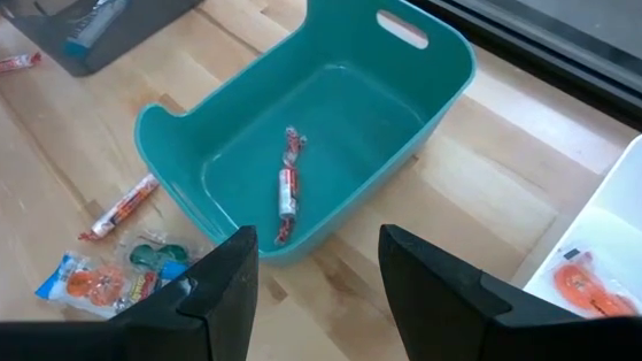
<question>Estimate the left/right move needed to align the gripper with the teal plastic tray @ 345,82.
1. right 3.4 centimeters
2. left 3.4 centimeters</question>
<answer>1.</answer>
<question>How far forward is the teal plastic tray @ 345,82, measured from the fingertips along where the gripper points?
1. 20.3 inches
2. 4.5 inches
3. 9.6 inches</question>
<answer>3.</answer>
